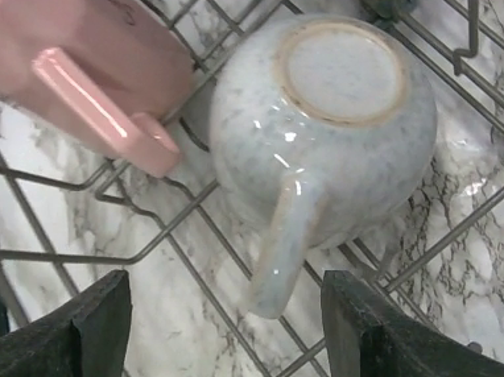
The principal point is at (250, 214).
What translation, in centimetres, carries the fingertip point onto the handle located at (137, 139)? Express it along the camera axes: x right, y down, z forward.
(-4.1, -5.0, 7.1)
